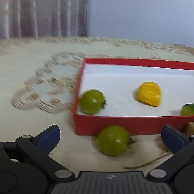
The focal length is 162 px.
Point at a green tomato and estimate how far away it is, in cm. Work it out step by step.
Location: (92, 101)
Endpoints: (81, 111), (101, 92)
Apparent span = sqrt((101 - 81)^2 + (111 - 92)^2) = 28 px
True span ≈ 3.9 cm
Depth = focal length * true span / apparent span = 162 * 3.9 / 28 = 22.6 cm
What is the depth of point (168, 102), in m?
0.268
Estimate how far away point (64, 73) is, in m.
0.345
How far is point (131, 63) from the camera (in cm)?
34.9
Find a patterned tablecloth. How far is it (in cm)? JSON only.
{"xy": [4, 82], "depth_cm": 29.1}
